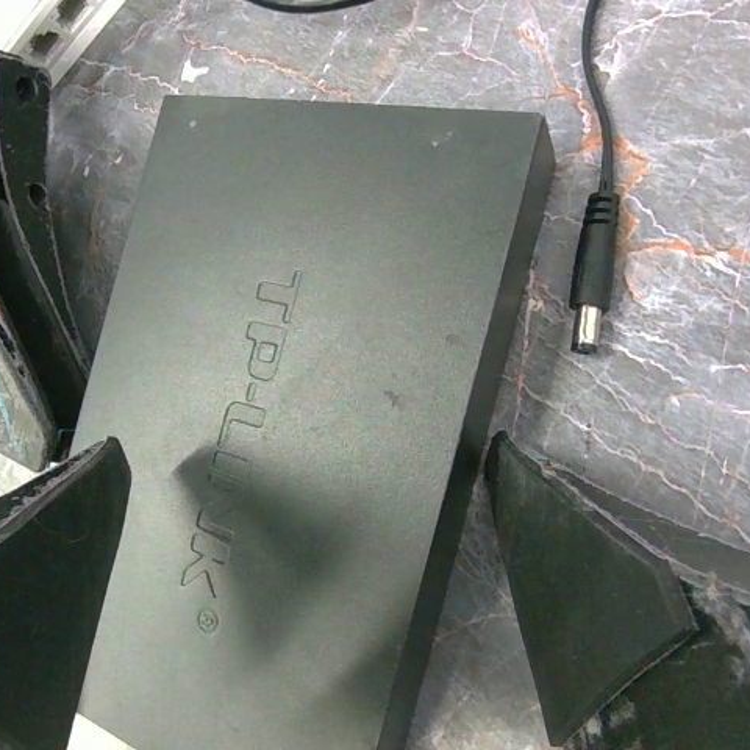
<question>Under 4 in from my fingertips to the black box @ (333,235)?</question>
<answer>Yep.</answer>
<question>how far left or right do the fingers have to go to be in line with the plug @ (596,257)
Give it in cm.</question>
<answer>6.2 cm right.</answer>
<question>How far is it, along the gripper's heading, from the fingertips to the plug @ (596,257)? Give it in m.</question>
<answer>About 0.029 m.</answer>
